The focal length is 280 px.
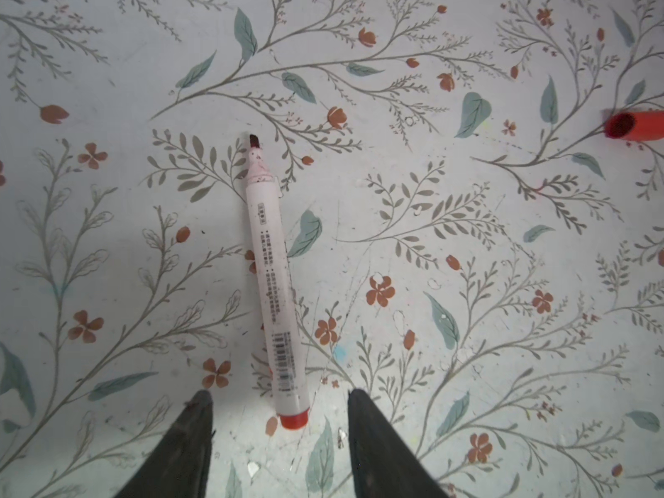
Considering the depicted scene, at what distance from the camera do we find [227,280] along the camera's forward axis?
133mm

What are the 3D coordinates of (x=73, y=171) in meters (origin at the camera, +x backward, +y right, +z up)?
(-0.113, -0.123, 0.035)

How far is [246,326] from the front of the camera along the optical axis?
0.439 feet

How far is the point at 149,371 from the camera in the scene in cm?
11.7

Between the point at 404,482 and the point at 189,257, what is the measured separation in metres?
0.116

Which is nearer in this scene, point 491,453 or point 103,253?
point 103,253

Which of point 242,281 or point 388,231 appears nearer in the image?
point 242,281

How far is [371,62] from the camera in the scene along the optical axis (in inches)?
6.78

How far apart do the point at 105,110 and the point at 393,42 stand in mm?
168

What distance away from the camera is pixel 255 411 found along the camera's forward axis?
13.1 cm

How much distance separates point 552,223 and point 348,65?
0.157 metres

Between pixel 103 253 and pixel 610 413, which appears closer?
pixel 103 253

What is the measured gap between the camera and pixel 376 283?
15.9 centimetres

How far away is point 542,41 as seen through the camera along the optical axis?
217mm

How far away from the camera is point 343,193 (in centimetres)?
15.8

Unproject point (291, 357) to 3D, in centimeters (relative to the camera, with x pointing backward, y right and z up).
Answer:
(-12.4, -1.9, -4.5)

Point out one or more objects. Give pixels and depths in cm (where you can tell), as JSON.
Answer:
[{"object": "loose red pen cap", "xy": [641, 125]}, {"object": "uncapped white pen", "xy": [272, 280], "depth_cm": 12.6}]

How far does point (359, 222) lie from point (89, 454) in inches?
6.43
